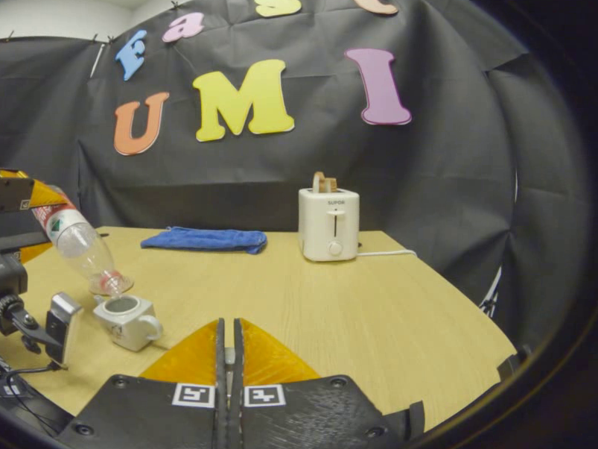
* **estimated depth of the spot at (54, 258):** 391 millimetres
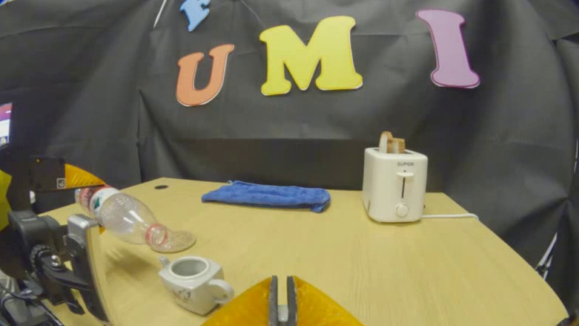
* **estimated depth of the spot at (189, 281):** 188 millimetres
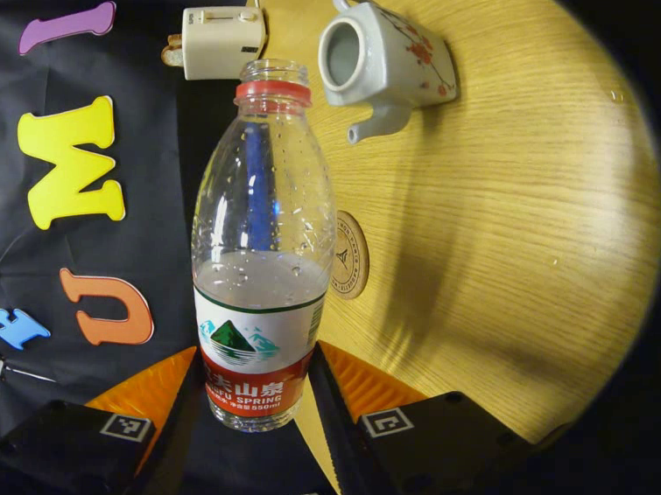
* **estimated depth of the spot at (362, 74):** 94 millimetres
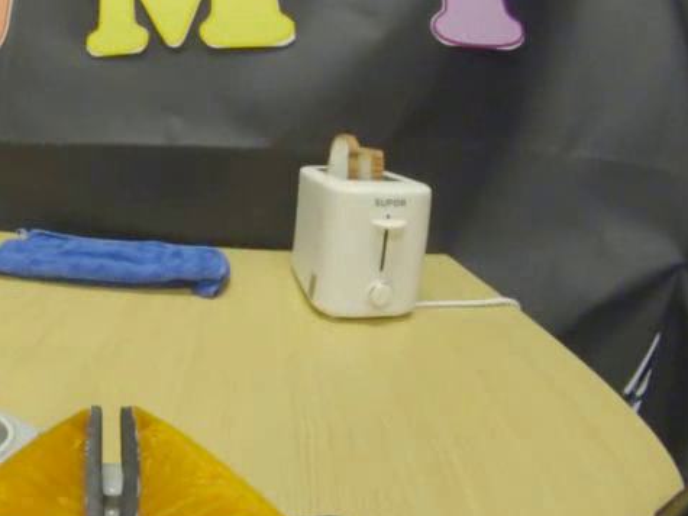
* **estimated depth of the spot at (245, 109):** 641 millimetres
